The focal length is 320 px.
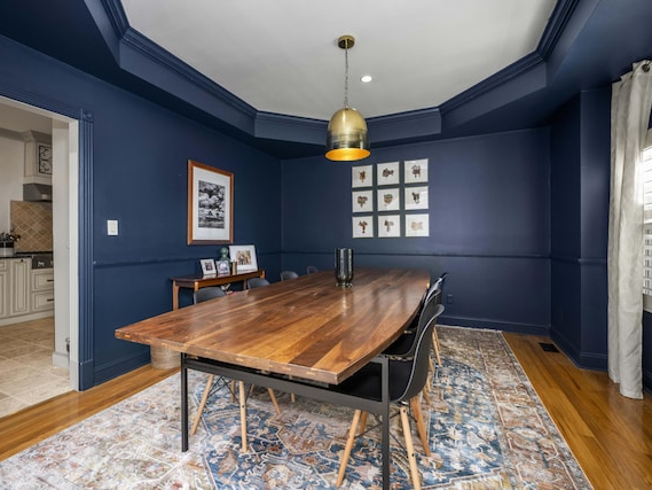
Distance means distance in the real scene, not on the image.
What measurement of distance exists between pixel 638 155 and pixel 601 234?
77 cm

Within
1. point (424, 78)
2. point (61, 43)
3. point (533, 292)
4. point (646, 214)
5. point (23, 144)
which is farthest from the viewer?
point (23, 144)

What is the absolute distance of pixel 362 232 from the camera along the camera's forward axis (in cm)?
492

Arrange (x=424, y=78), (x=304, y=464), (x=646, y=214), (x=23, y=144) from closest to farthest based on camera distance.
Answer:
(x=304, y=464) < (x=646, y=214) < (x=424, y=78) < (x=23, y=144)

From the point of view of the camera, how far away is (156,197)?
3.17 m

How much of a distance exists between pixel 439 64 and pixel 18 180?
6.11 m

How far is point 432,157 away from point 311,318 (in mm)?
3640

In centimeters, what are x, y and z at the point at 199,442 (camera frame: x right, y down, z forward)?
(-72, 112, 180)

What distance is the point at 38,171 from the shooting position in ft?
15.7

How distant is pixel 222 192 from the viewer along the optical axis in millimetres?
4046

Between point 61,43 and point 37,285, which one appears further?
point 37,285

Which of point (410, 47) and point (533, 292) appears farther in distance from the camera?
point (533, 292)

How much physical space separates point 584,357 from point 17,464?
415cm

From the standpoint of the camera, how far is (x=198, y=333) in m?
1.34

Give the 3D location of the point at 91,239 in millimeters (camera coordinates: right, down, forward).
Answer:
(-1911, -46, 2556)

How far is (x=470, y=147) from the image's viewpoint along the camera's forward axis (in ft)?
14.2

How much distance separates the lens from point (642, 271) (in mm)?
2480

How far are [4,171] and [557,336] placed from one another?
772 cm

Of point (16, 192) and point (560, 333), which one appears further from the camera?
point (16, 192)

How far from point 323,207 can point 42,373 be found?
151 inches

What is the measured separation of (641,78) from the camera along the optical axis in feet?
8.04

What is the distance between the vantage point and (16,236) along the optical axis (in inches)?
183

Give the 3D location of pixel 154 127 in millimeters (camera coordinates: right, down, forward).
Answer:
(-1700, -1153, 3126)
